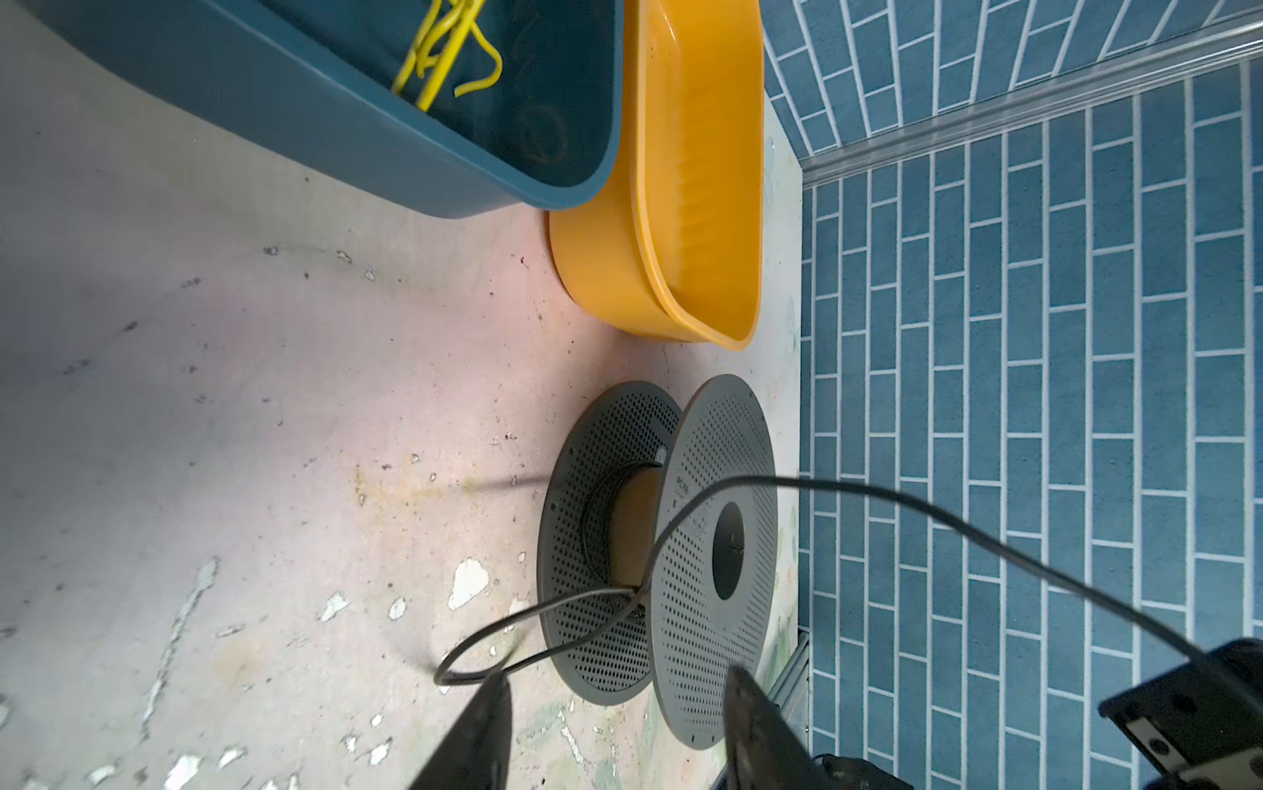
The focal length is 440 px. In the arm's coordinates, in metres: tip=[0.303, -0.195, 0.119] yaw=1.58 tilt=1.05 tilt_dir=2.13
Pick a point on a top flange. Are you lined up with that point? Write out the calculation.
Top flange: pixel (712, 422)
Going straight down, the gripper lands at: (348, 592)
Error right in the image ≈ 0.154 m
Error up in the image ≈ 0.056 m
Image right, in the arm's axes = (cos(yaw), sin(yaw)) = (cos(1.58), sin(1.58)) = (-0.009, 1.000)
Image up, in the arm's axes = (-sin(yaw), cos(yaw)) = (-1.000, -0.009)
Move = error right × image right + error up × image up = 0.154 × (-0.009, 1.000) + 0.056 × (-1.000, -0.009) = (-0.057, 0.153) m
Goal = tip + move = (0.303, -0.195) + (-0.057, 0.153) = (0.246, -0.042) m
Distance to move = √((-0.057)² + 0.153²) = 0.163 m
Lined up (within 0.02 m)? 0.163 ≥ 0.02, so no
